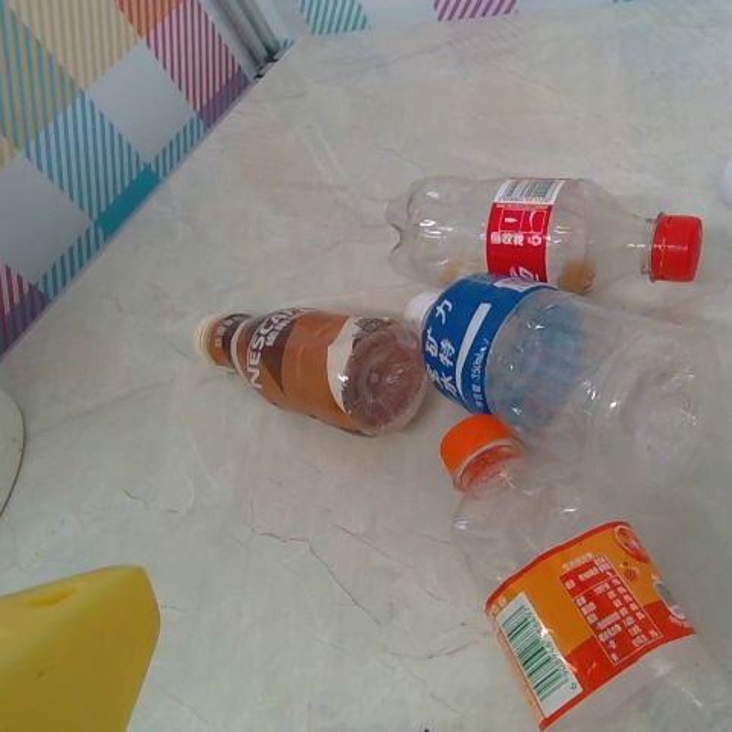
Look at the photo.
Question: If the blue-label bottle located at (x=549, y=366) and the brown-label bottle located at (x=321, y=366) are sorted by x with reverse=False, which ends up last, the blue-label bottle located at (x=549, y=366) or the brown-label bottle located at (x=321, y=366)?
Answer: The blue-label bottle.

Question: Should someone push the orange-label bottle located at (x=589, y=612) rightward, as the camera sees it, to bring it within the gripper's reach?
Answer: No.

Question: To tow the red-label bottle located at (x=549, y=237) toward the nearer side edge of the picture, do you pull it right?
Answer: Yes.

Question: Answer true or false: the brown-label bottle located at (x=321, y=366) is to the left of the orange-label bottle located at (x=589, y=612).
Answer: True.

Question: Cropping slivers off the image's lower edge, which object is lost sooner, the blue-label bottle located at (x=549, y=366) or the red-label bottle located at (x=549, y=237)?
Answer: The blue-label bottle.

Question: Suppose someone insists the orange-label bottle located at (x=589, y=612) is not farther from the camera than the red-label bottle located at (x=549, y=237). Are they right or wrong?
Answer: Right.

